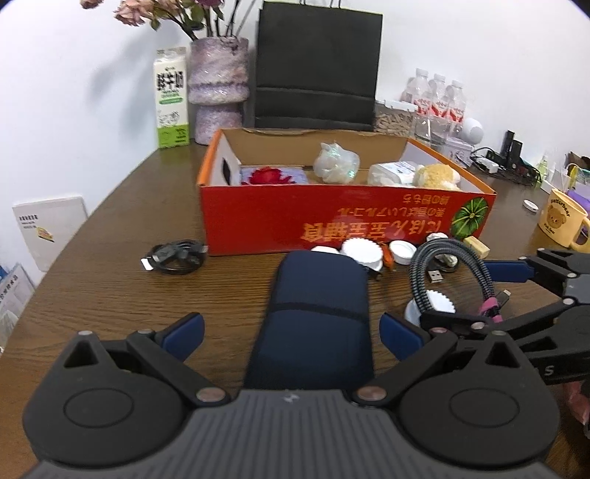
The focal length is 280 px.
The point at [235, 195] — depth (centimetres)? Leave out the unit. 21.6
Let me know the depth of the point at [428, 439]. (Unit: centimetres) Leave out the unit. 4.0
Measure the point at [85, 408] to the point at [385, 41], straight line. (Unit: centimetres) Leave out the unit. 79.1
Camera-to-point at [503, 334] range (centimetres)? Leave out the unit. 8.0
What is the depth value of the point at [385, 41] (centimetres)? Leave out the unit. 52.6
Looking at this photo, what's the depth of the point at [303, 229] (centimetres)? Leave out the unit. 24.8
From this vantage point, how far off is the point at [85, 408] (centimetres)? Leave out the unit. 4.2
